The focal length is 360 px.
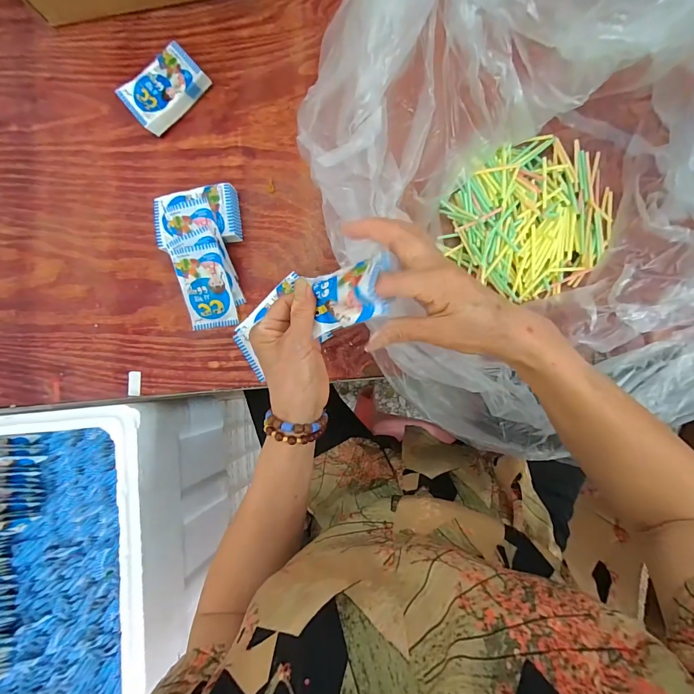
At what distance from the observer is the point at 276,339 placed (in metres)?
0.31

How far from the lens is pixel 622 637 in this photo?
0.633ft

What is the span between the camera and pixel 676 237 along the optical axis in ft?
1.09

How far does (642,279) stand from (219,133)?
52.9 centimetres

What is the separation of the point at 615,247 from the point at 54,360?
711mm

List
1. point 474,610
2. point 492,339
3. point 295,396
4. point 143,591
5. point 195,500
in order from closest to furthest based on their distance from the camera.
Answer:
point 474,610
point 492,339
point 295,396
point 143,591
point 195,500

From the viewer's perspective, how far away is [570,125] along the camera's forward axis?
41.2 centimetres

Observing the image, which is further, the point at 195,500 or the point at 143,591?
the point at 195,500

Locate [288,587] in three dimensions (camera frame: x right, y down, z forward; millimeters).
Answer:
(-41, 168, 250)

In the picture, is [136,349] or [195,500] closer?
[136,349]

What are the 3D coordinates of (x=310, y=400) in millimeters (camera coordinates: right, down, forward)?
(-32, 46, 310)

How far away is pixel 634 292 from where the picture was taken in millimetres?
330

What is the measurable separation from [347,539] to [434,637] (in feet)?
0.39

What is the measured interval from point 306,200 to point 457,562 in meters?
0.42

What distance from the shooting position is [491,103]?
355 mm

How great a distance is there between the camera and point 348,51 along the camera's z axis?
29.2 cm

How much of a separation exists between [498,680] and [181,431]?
498mm

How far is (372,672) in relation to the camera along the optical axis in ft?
0.63

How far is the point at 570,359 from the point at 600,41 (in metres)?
0.25

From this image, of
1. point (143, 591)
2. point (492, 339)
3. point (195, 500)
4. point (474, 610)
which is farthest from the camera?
point (195, 500)

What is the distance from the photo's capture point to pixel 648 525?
28.5 cm

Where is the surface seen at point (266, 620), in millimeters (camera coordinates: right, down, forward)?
(-50, 171, 225)

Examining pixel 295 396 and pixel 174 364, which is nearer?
pixel 295 396
